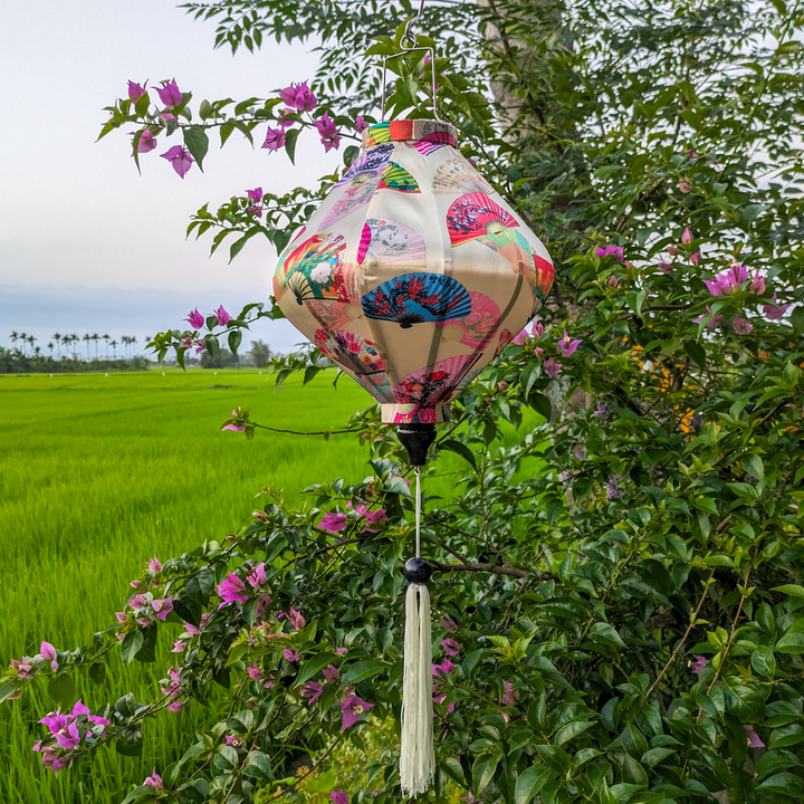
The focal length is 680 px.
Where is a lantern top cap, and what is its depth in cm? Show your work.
Position in the image: (410, 132)
Endpoints: (363, 133), (457, 131)
Size in the image = √((457 − 363)² + (133 − 131)²) = 94 px
Physical size ≈ 10.9 cm
Depth = focal length × physical size / size in the image = 680 × 10.9 / 94 = 78.9 cm
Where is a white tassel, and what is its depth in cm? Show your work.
Position in the image: (418, 697)
Endpoints: (415, 795), (418, 585)
Size in the image = √((418 − 415)² + (795 − 585)²) = 210 px
Physical size ≈ 25.2 cm
Depth = focal length × physical size / size in the image = 680 × 25.2 / 210 = 81.6 cm
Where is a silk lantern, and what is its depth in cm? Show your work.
Position in the image: (413, 323)
Endpoints: (413, 122), (419, 792)
Size in the image = √((419 − 413)² + (792 − 122)²) = 670 px
Physical size ≈ 71.4 cm
Depth = focal length × physical size / size in the image = 680 × 71.4 / 670 = 72.5 cm
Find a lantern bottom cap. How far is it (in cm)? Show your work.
Position in the image: (414, 414)
Endpoints: (382, 413), (449, 414)
Size in the image = √((449 − 382)² + (414 − 413)²) = 67 px
Physical size ≈ 7.9 cm
Depth = focal length × physical size / size in the image = 680 × 7.9 / 67 = 80.2 cm
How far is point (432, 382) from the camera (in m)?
0.764
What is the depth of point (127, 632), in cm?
97.1
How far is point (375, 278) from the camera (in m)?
0.665
